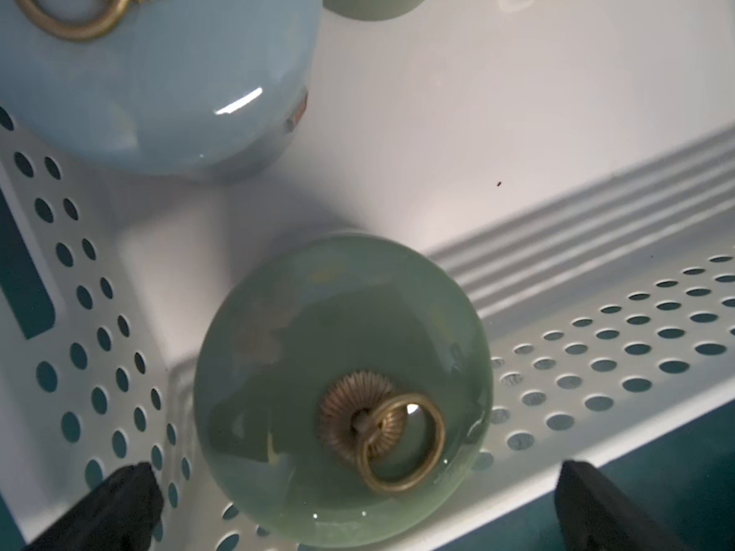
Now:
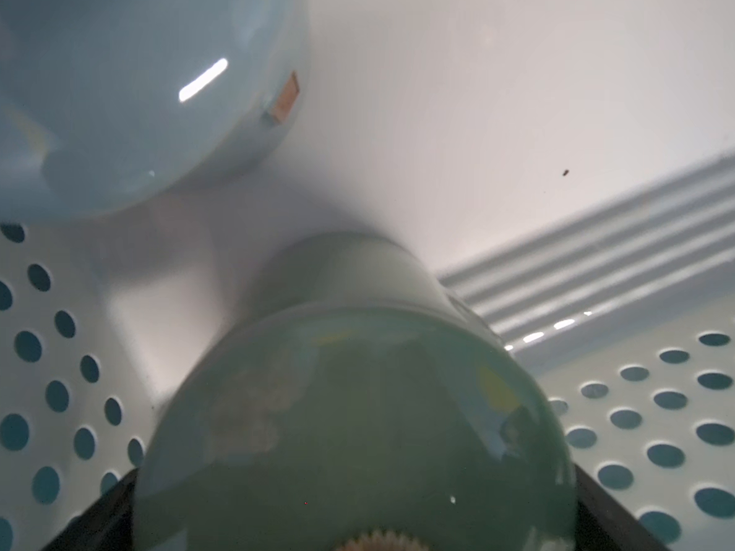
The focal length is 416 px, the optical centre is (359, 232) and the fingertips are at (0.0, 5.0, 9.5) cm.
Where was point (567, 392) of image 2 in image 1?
[505, 353]
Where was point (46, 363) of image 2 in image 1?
[95, 312]
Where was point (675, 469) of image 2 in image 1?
[574, 389]
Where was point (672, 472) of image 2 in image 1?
[572, 391]
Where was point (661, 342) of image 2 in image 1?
[574, 315]
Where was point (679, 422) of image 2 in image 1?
[580, 362]
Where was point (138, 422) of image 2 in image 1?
[156, 376]
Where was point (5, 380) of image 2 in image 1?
[71, 317]
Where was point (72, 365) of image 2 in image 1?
[112, 319]
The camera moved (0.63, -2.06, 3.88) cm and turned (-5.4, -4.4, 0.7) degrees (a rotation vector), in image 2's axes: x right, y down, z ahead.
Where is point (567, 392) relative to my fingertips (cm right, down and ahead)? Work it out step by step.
Match in image 1: (505, 353)
Lens distortion: small
With the camera's turn undone = (505, 353) rotated by (5.4, 4.4, -0.7) degrees = (539, 312)
Parallax in y = 312 - 392 = -80 px
Pixels from centre = 312 - 232 = 80 px
Depth = (focal length · move down - pixels from centre · move ahead) / parallax = (416 · (-2.06) - 80 · 3.88) / (-80) = (-856.96 - 310.4) / (-80) = -1167.36 / (-80) = 14.6 cm
Right of the camera ≈ 7.3 cm
Down from the camera ≈ 5.2 cm
Offset = (right, down, depth) - fingertips = (7.3, 5.2, 14.6) - (0.0, 5.0, 9.5) = (7.3, 0.2, 5.1) cm
Between the fingers? no
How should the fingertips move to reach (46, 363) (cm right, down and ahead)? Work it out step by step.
Match in image 1: (95, 312)
Lens distortion: small
With the camera's turn undone = (95, 312) rotated by (5.4, 4.4, -0.7) degrees = (142, 272)
Parallax in x = 142 - 46 = 96 px
Pixels from centre = 142 - 359 = -217 px
Depth = (focal length · move right - pixels from centre · move ahead) / parallax = (416 · 0.63 - (-217) · 3.88) / 96 = (262.08 - (-841.96)) / 96 = 1104.04 / 96 = 11.5 cm
Right of the camera ≈ -8.7 cm
Down from the camera ≈ 3.4 cm
Offset = (right, down, depth) - fingertips = (-8.7, 3.4, 11.5) - (0.0, 5.0, 9.5) = (-8.7, -1.6, 2.0) cm
Between the fingers? no
